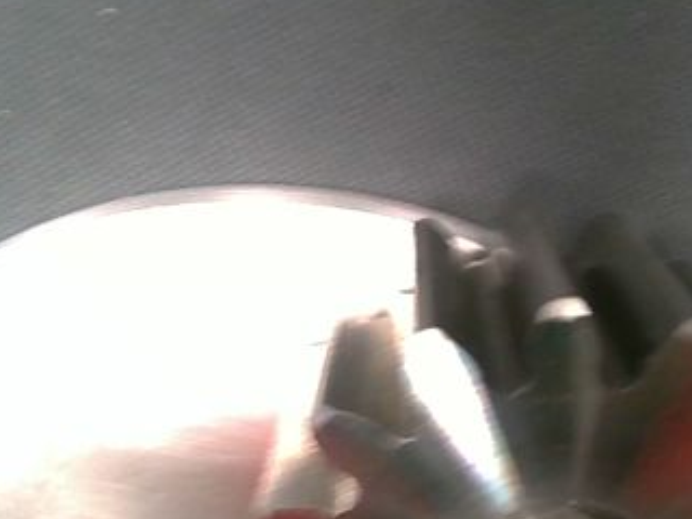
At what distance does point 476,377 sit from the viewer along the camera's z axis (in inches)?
2.43

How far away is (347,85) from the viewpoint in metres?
0.091

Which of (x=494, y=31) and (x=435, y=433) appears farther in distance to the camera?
(x=494, y=31)

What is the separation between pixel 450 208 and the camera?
0.095 m

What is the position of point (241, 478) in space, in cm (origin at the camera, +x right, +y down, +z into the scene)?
(-1.2, 2.7, 10.1)

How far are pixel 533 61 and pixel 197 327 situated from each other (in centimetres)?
4.7

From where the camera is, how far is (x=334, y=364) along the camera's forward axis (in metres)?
0.071

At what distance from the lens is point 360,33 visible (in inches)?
3.51

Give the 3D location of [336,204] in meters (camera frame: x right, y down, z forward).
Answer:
(-0.001, -0.006, 0.093)

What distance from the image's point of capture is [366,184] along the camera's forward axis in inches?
3.74

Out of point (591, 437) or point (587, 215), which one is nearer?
point (591, 437)

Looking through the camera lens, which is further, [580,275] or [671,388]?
[580,275]

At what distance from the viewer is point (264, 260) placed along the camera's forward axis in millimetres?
94

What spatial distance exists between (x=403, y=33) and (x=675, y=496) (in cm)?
5.4

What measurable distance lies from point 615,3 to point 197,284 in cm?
5.4

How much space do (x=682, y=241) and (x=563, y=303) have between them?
1.67 inches

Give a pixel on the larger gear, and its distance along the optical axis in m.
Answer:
[559,515], 0.069 m

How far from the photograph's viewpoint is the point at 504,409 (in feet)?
0.199
